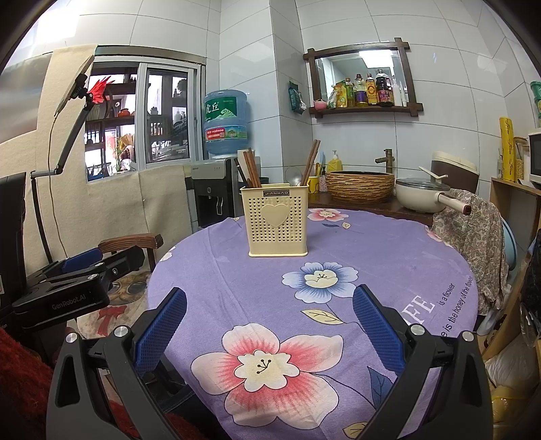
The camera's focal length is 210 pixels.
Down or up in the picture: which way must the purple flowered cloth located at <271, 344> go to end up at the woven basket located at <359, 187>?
up
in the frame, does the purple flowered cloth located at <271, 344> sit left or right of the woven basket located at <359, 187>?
left
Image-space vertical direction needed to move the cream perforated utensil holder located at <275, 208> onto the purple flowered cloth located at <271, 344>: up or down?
down
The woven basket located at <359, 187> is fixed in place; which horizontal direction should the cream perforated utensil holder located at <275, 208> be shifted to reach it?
right
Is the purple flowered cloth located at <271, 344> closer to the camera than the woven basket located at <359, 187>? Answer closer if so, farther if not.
closer
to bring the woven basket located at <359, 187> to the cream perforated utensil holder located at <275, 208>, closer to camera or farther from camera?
closer
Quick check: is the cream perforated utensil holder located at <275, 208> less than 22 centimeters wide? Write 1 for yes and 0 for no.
1
